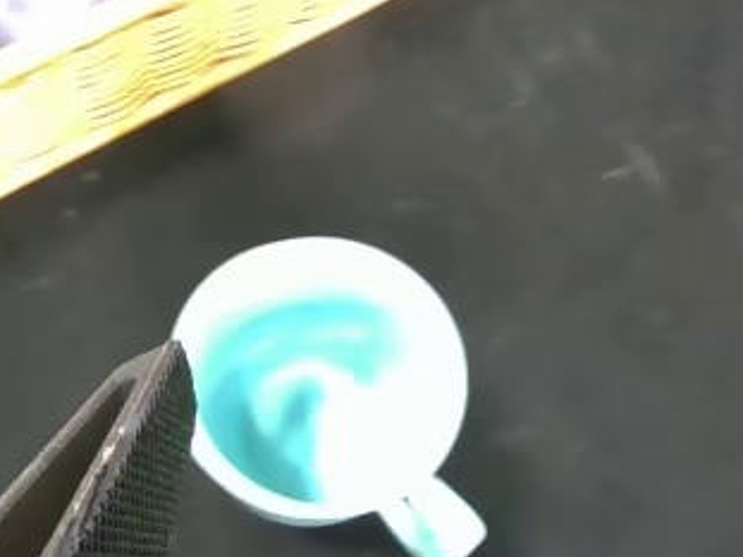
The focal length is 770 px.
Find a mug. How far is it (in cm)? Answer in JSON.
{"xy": [323, 409], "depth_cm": 29.9}
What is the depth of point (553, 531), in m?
0.30
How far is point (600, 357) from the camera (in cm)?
32.8
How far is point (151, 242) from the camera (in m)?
0.31
